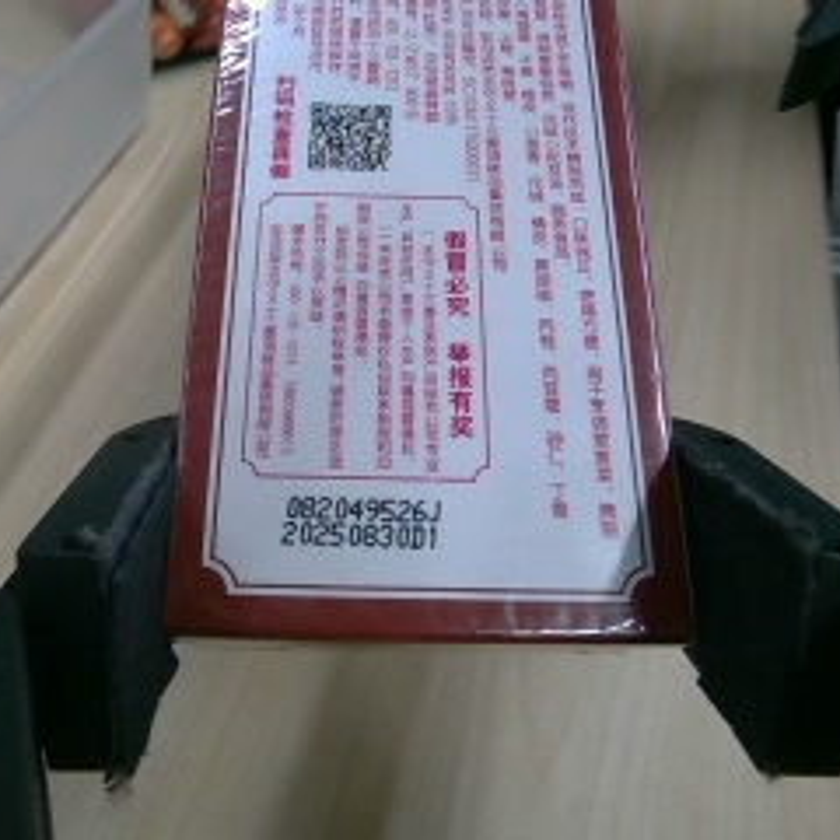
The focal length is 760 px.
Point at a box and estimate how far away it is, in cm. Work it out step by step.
Location: (428, 477)
Edge pixels: (194, 322), (652, 322)
Size in the image = 652 - 194 = 458 px
Actual size: about 5.1 cm
Depth = focal length * actual size / size in the image = 760 * 5.1 / 458 = 8.5 cm
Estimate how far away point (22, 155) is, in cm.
18.0
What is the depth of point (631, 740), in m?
0.16
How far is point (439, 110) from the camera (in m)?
0.10
